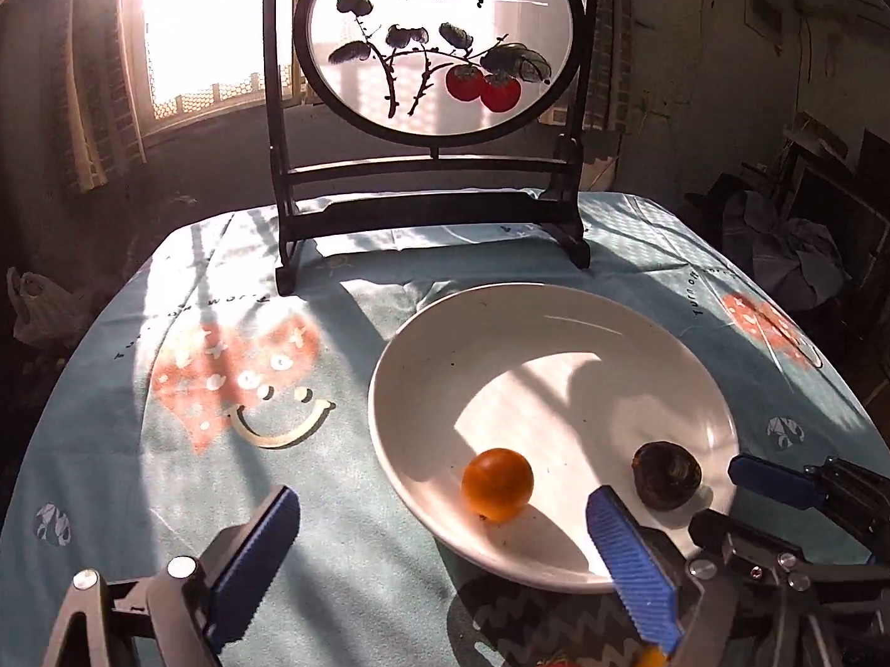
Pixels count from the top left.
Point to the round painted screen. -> [442, 53]
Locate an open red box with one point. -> Not in view.
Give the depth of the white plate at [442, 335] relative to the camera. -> 29.7 cm.
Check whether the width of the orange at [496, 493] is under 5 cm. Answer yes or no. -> Yes.
